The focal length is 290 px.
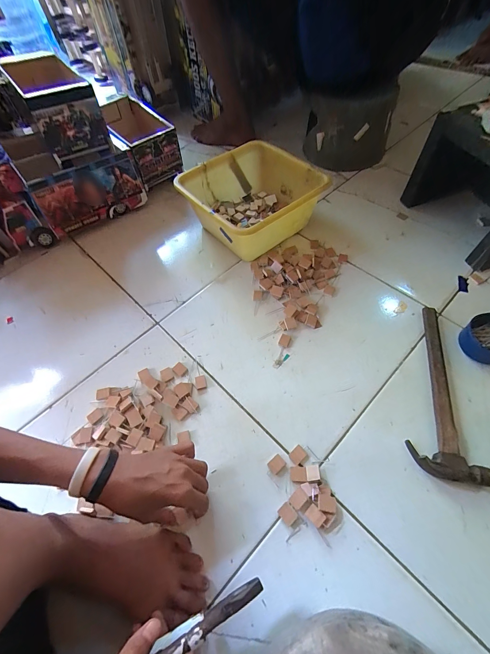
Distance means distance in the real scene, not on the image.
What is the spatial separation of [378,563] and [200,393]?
0.344 m

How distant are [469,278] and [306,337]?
0.381 metres

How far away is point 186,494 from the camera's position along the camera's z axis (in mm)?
360

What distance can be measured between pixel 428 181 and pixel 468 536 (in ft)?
2.375

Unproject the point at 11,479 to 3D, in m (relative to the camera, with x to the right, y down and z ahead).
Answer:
(-0.261, 0.170, 0.325)

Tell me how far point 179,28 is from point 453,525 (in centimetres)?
130.4

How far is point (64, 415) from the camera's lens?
1.678 ft

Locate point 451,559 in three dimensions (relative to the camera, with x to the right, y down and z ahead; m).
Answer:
(0.269, 0.302, 0.378)

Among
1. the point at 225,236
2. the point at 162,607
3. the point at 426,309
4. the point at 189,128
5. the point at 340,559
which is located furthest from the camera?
the point at 189,128

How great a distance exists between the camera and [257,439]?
46.7 centimetres

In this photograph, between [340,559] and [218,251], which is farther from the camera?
[218,251]

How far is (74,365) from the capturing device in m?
0.564

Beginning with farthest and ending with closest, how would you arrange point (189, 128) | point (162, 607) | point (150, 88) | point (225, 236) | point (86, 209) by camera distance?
point (189, 128), point (150, 88), point (86, 209), point (225, 236), point (162, 607)

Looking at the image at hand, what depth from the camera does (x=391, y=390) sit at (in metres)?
0.497

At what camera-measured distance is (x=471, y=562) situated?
37.7 cm

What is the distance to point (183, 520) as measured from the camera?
0.417 m

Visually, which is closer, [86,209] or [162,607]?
[162,607]

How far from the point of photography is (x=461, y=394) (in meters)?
0.488

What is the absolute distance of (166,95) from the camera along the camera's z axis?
3.483 ft

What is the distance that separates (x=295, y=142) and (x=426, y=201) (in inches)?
18.23

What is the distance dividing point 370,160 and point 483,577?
92.1 cm

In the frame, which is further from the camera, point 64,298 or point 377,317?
point 64,298

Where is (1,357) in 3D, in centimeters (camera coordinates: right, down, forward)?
(-49.5, 6.2, 59.0)
